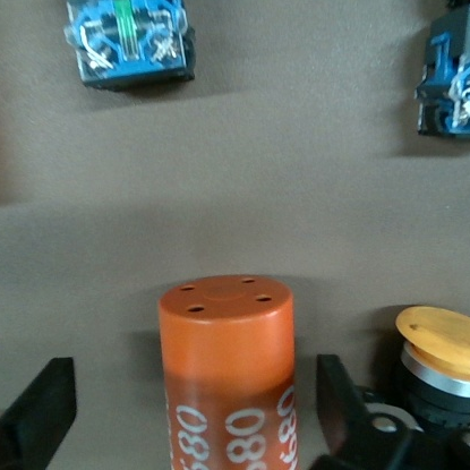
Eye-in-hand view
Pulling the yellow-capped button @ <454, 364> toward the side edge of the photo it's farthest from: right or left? Left
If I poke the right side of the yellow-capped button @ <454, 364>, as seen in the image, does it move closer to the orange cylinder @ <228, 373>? Yes
